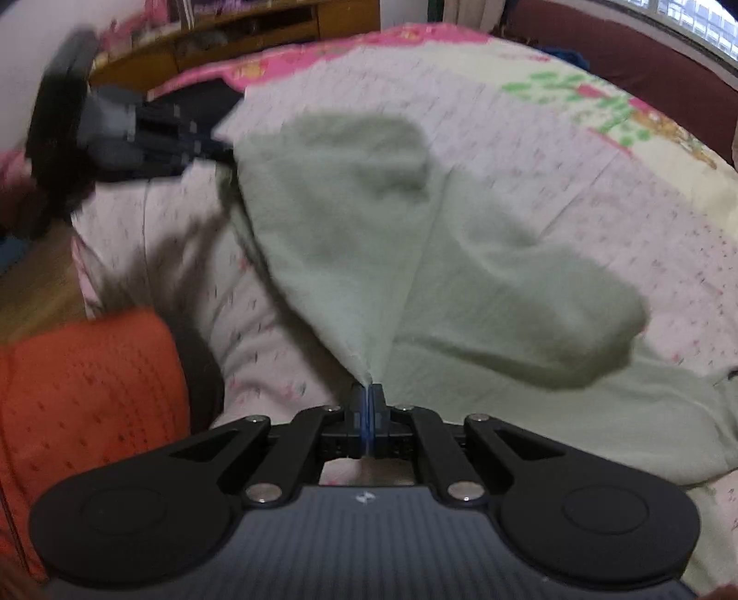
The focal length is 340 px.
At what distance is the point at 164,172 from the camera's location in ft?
0.686

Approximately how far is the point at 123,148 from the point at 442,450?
254mm

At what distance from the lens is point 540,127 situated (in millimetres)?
434

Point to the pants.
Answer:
[413,260]

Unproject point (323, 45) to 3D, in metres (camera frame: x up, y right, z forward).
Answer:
(0.766, -0.116, 0.790)

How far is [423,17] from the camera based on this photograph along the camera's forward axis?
174.2 cm

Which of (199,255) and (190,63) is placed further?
(190,63)

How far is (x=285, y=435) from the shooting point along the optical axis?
0.078 metres

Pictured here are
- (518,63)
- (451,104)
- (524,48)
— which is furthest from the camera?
(524,48)

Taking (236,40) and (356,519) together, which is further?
(236,40)

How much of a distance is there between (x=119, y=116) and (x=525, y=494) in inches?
11.75

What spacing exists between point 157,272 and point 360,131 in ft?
0.776

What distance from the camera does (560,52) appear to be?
1214mm

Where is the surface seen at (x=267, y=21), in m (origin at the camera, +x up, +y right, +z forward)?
(1.190, -0.396, 1.019)

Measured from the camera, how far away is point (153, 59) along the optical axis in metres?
0.855

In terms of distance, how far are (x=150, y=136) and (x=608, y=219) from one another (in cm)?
44.6

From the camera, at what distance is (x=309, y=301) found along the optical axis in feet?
0.609

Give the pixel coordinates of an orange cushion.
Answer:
(89, 397)

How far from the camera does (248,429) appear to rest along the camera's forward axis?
0.080 metres
